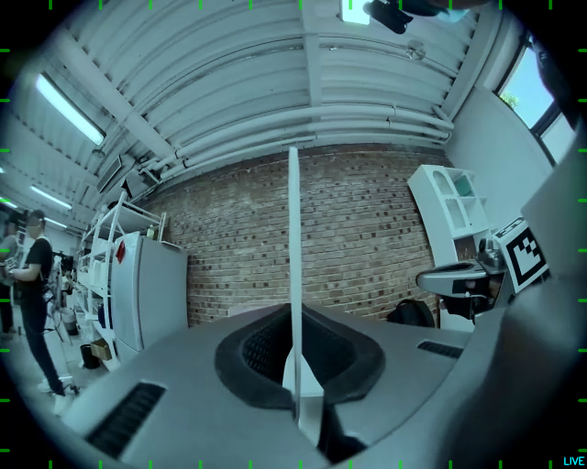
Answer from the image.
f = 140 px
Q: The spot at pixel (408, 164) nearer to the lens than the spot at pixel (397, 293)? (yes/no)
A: No
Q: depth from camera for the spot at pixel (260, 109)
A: About 4.0ft
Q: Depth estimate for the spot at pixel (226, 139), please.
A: About 4.0ft
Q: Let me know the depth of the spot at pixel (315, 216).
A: About 3.8ft
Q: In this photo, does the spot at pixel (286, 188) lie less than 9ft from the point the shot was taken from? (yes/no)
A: Yes
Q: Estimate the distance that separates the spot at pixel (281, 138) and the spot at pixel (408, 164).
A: About 4.7ft
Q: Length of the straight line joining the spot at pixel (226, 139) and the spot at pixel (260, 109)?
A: About 1.8ft
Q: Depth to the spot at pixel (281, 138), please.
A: About 4.2ft
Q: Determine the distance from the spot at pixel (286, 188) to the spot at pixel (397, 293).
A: About 4.4ft
